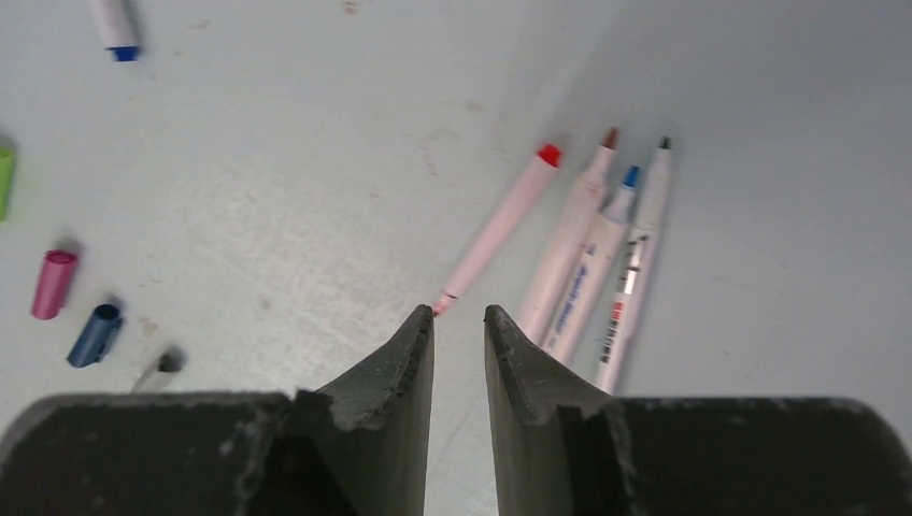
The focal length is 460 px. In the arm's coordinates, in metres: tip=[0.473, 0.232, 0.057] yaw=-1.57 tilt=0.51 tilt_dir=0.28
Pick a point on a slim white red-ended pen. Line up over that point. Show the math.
Slim white red-ended pen: pixel (533, 182)
Spot straight below the gripper: (475, 262)
Offset right in the image ~ 0.022 m
Offset up in the image ~ 0.034 m
Image right, in the arm's axes = (cos(yaw), sin(yaw)) = (cos(-1.57), sin(-1.57)) = (0.001, -1.000)
Image up, in the arm's axes = (-sin(yaw), cos(yaw)) = (1.000, 0.001)
Move = offset right * image right + offset up * image up = 0.022 * (0.001, -1.000) + 0.034 * (1.000, 0.001) = (0.034, -0.022) m
Goal = tip + move = (0.473, 0.232) + (0.034, -0.022) = (0.507, 0.210) m
Length of the move = sqrt(0.034**2 + (-0.022)**2) = 0.040 m
Lined up already (within 0.02 m)? 0.040 >= 0.02, so no
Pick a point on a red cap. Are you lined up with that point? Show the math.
Red cap: pixel (58, 269)
Spot straight below the gripper: (475, 262)
Offset right in the image ~ -0.196 m
Offset up in the image ~ -0.010 m
Image right, in the arm's axes = (cos(yaw), sin(yaw)) = (cos(-1.57), sin(-1.57)) = (0.001, -1.000)
Image up, in the arm's axes = (-sin(yaw), cos(yaw)) = (1.000, 0.001)
Move = offset right * image right + offset up * image up = -0.196 * (0.001, -1.000) + (-0.010) * (1.000, 0.001) = (-0.010, 0.196) m
Goal = tip + move = (0.473, 0.232) + (-0.010, 0.196) = (0.463, 0.428) m
Length of the move = sqrt((-0.010)**2 + 0.196**2) = 0.196 m
Lined up (within 0.02 m)? 0.196 >= 0.02, so no
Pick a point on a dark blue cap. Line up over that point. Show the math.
Dark blue cap: pixel (86, 354)
Spot straight below the gripper: (475, 262)
Offset right in the image ~ -0.200 m
Offset up in the image ~ -0.058 m
Image right, in the arm's axes = (cos(yaw), sin(yaw)) = (cos(-1.57), sin(-1.57)) = (0.001, -1.000)
Image up, in the arm's axes = (-sin(yaw), cos(yaw)) = (1.000, 0.001)
Move = offset right * image right + offset up * image up = -0.200 * (0.001, -1.000) + (-0.058) * (1.000, 0.001) = (-0.058, 0.200) m
Goal = tip + move = (0.473, 0.232) + (-0.058, 0.200) = (0.415, 0.432) m
Length of the move = sqrt((-0.058)**2 + 0.200**2) = 0.208 m
Lined up already (within 0.02 m)? 0.208 >= 0.02, so no
